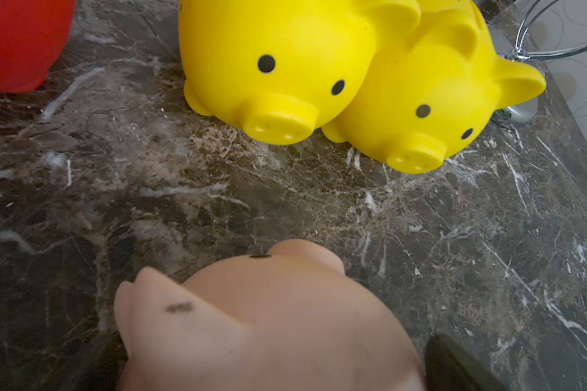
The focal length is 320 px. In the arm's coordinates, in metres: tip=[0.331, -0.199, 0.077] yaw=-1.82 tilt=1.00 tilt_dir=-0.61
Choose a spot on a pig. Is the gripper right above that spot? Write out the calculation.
Pig: pixel (287, 22)
Going straight down, the gripper lands at: (269, 353)
Gap right in the picture ≈ -0.001 m
Gap up in the picture ≈ 0.108 m
Picture right, in the arm's axes = (cos(yaw), sin(yaw)) = (cos(-1.82), sin(-1.82)) = (-0.247, -0.969)
Picture up, in the arm's axes = (-sin(yaw), cos(yaw)) = (0.969, -0.247)
Move = gap right × picture right + gap up × picture up = -0.001 × (-0.247, -0.969) + 0.108 × (0.969, -0.247) = (0.105, -0.026) m
Target = tip + move = (0.331, -0.199) + (0.105, -0.026) = (0.436, -0.225) m
Distance to move = √(0.105² + (-0.026)²) = 0.108 m
Lined up (within 0.02 m)? 0.108 ≥ 0.02, so no
